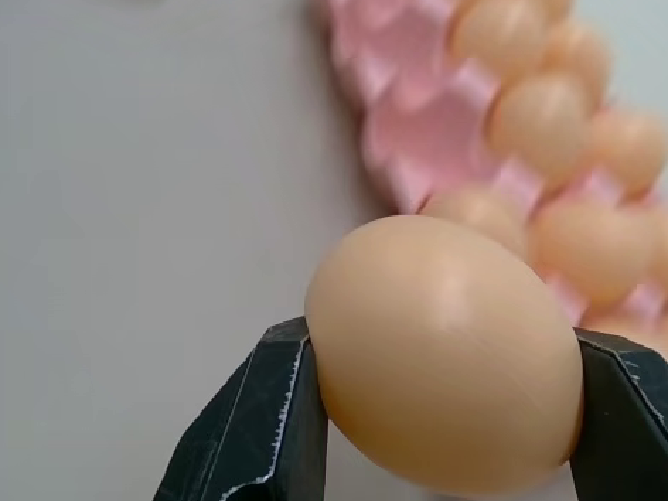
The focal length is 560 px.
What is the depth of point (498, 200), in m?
0.176
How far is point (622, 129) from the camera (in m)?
0.233
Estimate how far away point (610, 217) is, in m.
0.196
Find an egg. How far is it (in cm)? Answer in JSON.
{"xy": [446, 348], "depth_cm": 7.7}
